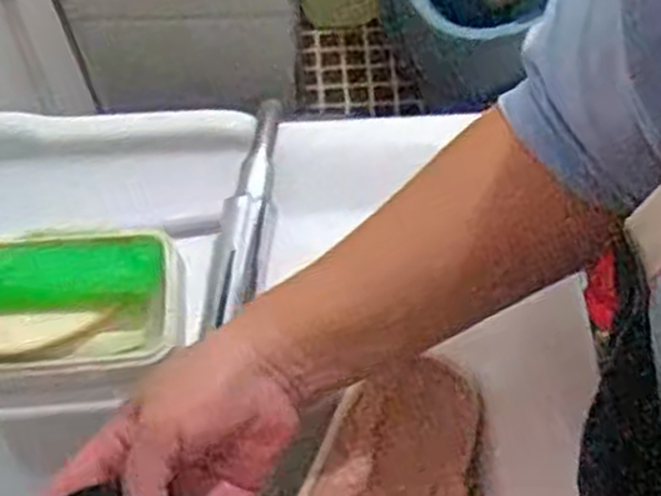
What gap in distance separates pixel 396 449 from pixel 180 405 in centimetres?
13.3

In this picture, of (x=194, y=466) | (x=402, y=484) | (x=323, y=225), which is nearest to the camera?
(x=194, y=466)

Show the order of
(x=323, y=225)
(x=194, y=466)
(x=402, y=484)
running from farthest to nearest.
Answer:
1. (x=323, y=225)
2. (x=402, y=484)
3. (x=194, y=466)

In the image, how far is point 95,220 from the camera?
620 mm

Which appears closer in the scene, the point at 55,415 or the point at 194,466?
the point at 194,466

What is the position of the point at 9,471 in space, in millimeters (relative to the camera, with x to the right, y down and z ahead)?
(-175, 124, 545)

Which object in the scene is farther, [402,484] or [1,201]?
[1,201]

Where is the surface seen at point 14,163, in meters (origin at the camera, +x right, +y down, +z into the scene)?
(-0.187, -0.051, 0.592)

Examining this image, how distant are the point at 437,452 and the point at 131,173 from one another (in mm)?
255

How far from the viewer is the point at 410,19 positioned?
1618 millimetres

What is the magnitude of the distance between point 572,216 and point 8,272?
31.6 cm

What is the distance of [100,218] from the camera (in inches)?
24.38

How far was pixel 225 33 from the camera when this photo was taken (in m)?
1.732

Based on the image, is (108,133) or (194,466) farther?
(108,133)

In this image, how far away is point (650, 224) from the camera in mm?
259

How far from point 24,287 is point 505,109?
0.936 ft

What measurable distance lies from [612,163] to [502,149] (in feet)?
0.200

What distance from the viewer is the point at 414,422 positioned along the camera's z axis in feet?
1.719

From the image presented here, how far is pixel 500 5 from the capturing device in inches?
53.44

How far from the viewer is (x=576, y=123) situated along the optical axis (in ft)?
1.338

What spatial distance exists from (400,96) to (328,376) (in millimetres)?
1294

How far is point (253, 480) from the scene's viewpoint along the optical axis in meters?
0.473

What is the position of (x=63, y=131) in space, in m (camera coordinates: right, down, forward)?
(-0.158, -0.070, 0.591)
